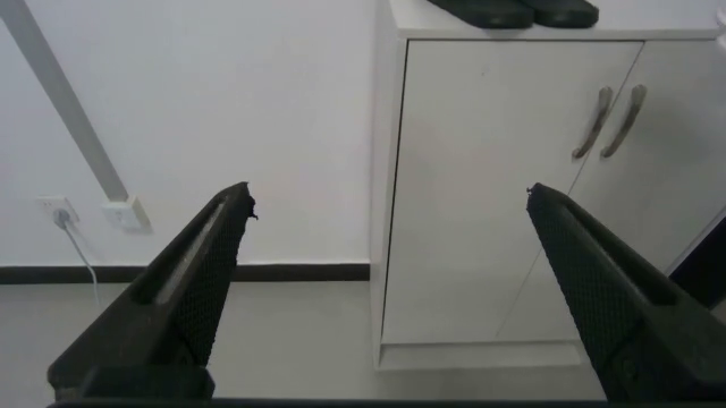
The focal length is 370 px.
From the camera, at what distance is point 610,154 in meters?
0.367

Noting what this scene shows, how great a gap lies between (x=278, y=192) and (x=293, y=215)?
2.45 inches

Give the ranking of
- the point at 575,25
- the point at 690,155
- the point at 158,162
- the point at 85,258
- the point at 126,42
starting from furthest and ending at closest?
the point at 85,258, the point at 158,162, the point at 126,42, the point at 690,155, the point at 575,25

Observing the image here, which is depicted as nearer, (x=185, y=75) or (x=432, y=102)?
(x=432, y=102)

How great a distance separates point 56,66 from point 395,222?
1.680 feet

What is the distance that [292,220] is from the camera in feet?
2.327

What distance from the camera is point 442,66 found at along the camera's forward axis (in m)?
0.303

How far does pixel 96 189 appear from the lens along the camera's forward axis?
2.112ft

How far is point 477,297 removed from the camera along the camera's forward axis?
536mm

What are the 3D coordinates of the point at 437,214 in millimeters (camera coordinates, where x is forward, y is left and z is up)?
(415, -88, -8)

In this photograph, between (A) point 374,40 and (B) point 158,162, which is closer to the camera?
(A) point 374,40

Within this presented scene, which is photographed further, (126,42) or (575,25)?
(126,42)

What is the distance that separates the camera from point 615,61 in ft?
1.023

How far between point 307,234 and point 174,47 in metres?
0.388

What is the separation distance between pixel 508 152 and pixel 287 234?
0.479 m

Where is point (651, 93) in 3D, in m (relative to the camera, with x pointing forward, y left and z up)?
(0.335, -0.270, 0.105)

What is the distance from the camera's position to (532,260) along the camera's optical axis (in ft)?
1.583

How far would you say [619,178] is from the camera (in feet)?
1.307

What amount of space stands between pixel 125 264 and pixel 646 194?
899mm

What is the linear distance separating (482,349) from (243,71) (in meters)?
0.658

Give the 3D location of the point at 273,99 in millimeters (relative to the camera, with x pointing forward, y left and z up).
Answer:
(553, 126, 163)

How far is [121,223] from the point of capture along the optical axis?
0.669 meters

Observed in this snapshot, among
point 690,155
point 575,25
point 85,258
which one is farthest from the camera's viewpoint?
point 85,258
